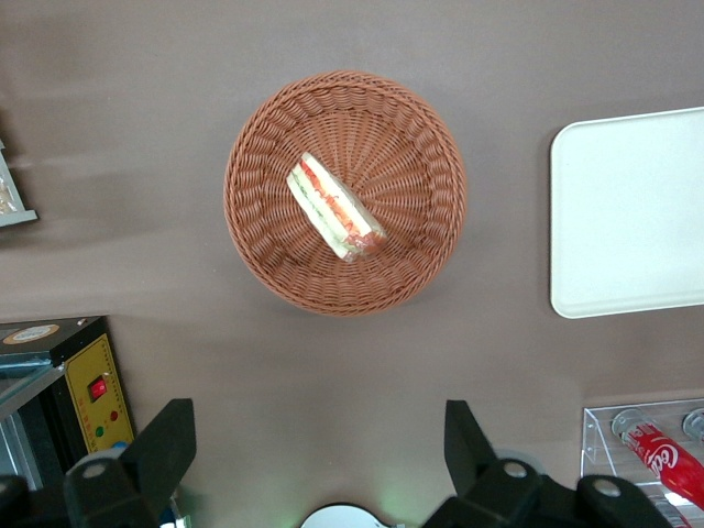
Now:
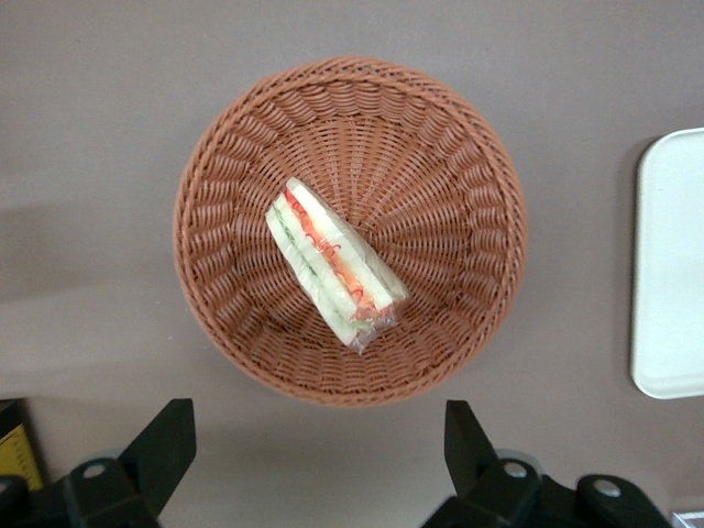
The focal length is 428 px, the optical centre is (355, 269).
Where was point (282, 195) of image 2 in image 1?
[298, 164]
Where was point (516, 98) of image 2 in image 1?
[463, 97]
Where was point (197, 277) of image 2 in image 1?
[239, 221]
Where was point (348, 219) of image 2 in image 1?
[344, 182]
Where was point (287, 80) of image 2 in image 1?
[304, 85]
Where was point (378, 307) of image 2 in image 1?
[363, 233]
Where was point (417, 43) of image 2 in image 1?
[393, 58]
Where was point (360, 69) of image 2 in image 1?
[352, 79]
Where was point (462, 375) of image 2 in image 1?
[427, 300]
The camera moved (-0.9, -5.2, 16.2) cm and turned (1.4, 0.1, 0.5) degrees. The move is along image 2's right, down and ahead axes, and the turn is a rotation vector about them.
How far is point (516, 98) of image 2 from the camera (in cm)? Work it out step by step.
In image 1: (463, 97)
Lens distortion: small
With the camera's turn undone = (463, 97) rotated by (-1.4, -0.1, -0.5) degrees = (460, 108)
Parallax in x = 460 - 516 = -56 px
Pixels from centre = 460 - 355 = 105 px
Depth = (focal length × move right - pixels from centre × move ahead) / parallax = (428 × (-0.9) - 105 × 16.2) / (-56) = (-385.2 - 1701) / (-56) = -2086.2 / (-56) = 37.3 cm
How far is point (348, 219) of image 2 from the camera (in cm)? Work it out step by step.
In image 1: (344, 182)
Lens distortion: small
With the camera's turn undone = (344, 182) rotated by (-1.4, -0.1, -0.5) degrees = (343, 193)
Parallax in y = 193 - 219 = -26 px
Pixels from centre = 193 - 269 = -76 px
Depth = (focal length × move down - pixels from centre × move ahead) / parallax = (428 × (-5.2) - (-76) × 16.2) / (-26) = (-2225.6 - (-1231.2)) / (-26) = -994.4 / (-26) = 38.2 cm
